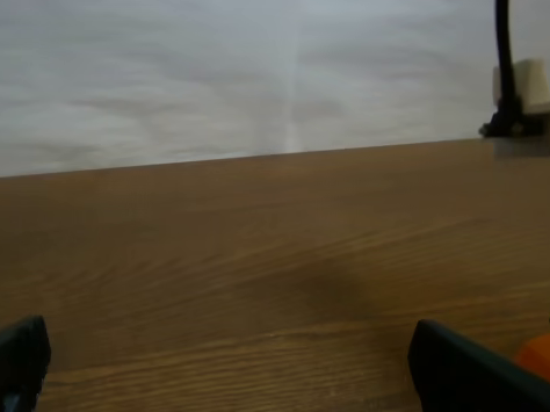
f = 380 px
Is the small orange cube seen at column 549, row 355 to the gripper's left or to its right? With the gripper as reference, the small orange cube seen at column 549, row 355 sits to the right.
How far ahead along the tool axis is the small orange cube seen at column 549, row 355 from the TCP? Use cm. Projected onto the approach axis, the distance from the fingertips to the small orange cube seen at column 549, row 355 comes to 10.1 centimeters.
